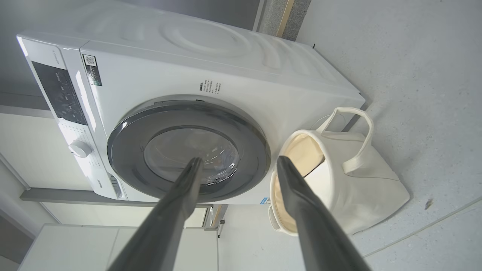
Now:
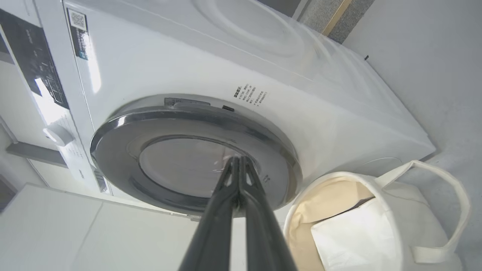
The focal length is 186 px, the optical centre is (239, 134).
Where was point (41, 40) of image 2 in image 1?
[66, 78]
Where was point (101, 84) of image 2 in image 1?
[109, 101]
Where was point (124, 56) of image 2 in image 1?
[122, 77]
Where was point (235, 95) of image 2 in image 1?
[200, 89]
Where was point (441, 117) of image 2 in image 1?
[367, 76]
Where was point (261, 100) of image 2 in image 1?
[219, 89]
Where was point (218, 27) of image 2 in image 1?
[182, 47]
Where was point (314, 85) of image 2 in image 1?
[256, 72]
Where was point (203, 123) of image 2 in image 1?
[182, 112]
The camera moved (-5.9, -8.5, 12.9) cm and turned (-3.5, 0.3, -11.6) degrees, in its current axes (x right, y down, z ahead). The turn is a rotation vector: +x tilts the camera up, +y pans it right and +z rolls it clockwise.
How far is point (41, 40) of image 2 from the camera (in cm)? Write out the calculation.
In image 1: (66, 78)
Lens distortion: too large to triangulate
Estimated depth ≈ 26.2 cm
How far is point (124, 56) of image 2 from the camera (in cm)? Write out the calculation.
In image 1: (122, 77)
Lens distortion: small
Corrected for the turn = (122, 77) rotated by (3.5, -0.3, 11.6) degrees = (133, 41)
Disparity in y = 41 - 56 = -15 px
Pixels from centre = 41 - 134 = -93 px
Depth = (focal length * move down - pixels from centre * move ahead) / disparity = (186 * (-8.5) - (-93) * 12.9) / (-15) = (-1581 - (-1199.7)) / (-15) = -381.3 / (-15) = 25.4 cm
